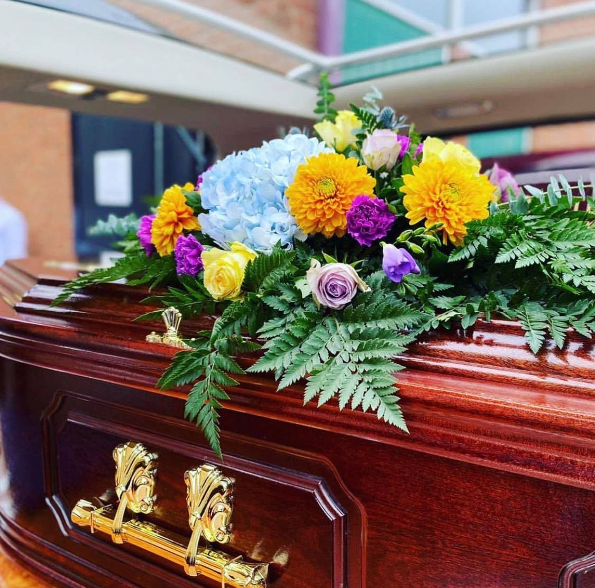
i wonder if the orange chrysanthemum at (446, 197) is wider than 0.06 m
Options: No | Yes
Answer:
Yes
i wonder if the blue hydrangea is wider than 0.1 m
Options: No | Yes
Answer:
Yes
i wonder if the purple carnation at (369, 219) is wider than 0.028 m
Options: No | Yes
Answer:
Yes
